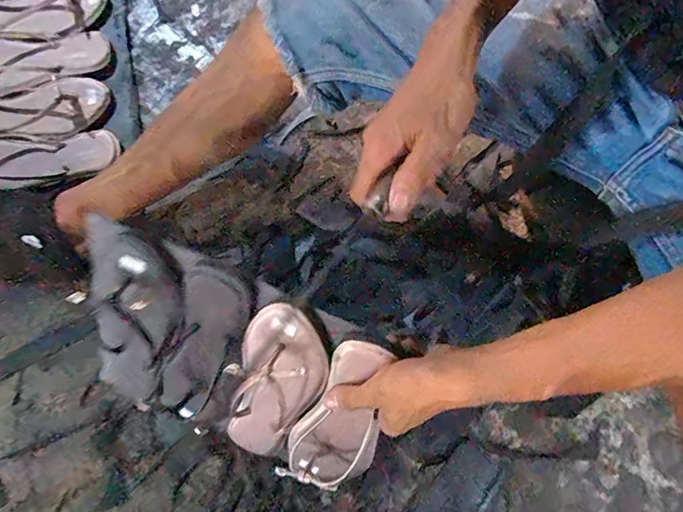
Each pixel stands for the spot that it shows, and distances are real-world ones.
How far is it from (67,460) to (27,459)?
0.162 feet

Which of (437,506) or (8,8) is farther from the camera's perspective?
(8,8)

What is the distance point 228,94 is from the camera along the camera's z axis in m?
0.475

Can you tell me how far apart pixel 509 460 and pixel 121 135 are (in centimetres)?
70.7

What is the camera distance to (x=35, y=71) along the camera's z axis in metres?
0.632

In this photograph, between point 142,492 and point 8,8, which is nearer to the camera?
point 142,492

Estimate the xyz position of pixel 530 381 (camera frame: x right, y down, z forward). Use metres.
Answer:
(0.143, 0.095, 0.305)

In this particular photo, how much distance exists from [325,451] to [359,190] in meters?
0.301

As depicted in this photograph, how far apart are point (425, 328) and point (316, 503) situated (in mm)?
260

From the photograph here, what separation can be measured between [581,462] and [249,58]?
2.087 ft

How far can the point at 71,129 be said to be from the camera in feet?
2.014

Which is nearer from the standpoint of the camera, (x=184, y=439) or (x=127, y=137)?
(x=184, y=439)

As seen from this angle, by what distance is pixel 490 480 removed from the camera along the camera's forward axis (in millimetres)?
511

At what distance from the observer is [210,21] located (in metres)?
0.660

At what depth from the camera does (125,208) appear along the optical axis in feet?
1.776

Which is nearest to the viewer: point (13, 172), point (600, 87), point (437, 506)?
point (600, 87)

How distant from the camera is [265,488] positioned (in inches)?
20.56

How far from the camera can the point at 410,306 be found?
22.75 inches

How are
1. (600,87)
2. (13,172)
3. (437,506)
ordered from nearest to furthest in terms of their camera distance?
(600,87)
(437,506)
(13,172)

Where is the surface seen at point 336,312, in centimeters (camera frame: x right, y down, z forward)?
(-0.6, 7.9, 57.9)

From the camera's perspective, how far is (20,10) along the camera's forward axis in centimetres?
64.4

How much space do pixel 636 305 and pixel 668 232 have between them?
0.353 ft

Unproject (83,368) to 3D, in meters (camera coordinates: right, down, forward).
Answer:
(-0.342, 0.150, 0.564)
